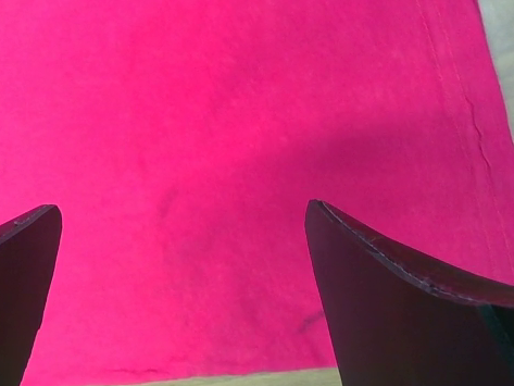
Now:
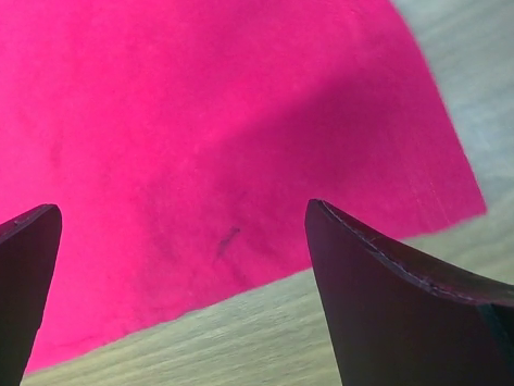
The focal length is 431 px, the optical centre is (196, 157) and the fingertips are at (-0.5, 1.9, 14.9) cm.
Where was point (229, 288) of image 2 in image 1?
[304, 361]
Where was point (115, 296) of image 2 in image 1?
[188, 341]
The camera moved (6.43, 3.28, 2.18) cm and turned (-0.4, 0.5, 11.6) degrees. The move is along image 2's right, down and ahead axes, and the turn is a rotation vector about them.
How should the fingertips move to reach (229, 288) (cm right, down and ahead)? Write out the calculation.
In image 1: (304, 361)
Lens distortion: small
With the camera's turn undone = (304, 361) rotated by (0.4, -0.5, -11.6) degrees = (338, 332)
Disparity in x = 338 - 229 = 109 px
Pixels from centre = 338 - 196 = 142 px
Depth = (focal length * move right - pixels from centre * move ahead) / disparity = (431 * 6.43 - 142 * 2.18) / 109 = (2771.33 - 309.56) / 109 = 2461.77 / 109 = 22.6 cm
Right of the camera = (x - centre x) * depth / focal length = (229 - 196) * 22.6 / 431 = 1.7 cm
Down from the camera = (y - centre y) * depth / focal length = (288 - 157) * 22.6 / 431 = 6.9 cm
From the fingertips = (right, down, depth) - fingertips = (1.7, 6.9, 22.6) - (-0.5, 1.9, 14.9) = (2.2, 5.0, 7.7) cm
Would closing now pinch that exact spot? no
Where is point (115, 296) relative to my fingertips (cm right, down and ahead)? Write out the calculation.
In image 1: (188, 341)
Lens distortion: small
With the camera's turn undone = (188, 341) rotated by (0.4, -0.5, -11.6) degrees = (221, 336)
Disparity in x = 221 - 115 = 106 px
Pixels from centre = 221 - 196 = 25 px
Depth = (focal length * move right - pixels from centre * move ahead) / disparity = (431 * 6.43 - 25 * 2.18) / 106 = (2771.33 - 54.5) / 106 = 2716.83 / 106 = 25.6 cm
Right of the camera = (x - centre x) * depth / focal length = (115 - 196) * 25.6 / 431 = -4.8 cm
Down from the camera = (y - centre y) * depth / focal length = (296 - 157) * 25.6 / 431 = 8.3 cm
From the fingertips = (right, down, depth) - fingertips = (-4.8, 8.3, 25.6) - (-0.5, 1.9, 14.9) = (-4.3, 6.4, 10.7) cm
Would closing now pinch that exact spot? no
